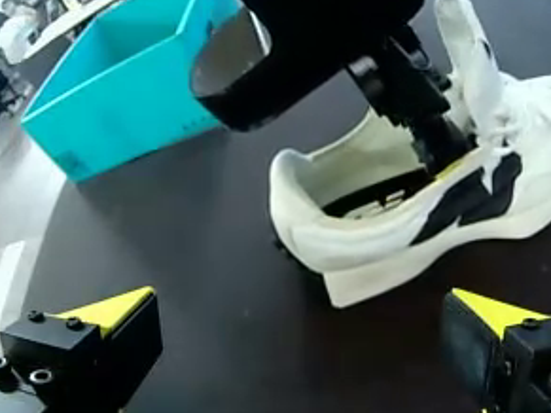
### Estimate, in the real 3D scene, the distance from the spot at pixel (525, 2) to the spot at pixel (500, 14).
around 0.050 metres

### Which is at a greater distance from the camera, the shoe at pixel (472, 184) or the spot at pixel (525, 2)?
the spot at pixel (525, 2)

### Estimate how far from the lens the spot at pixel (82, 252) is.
around 0.479 metres

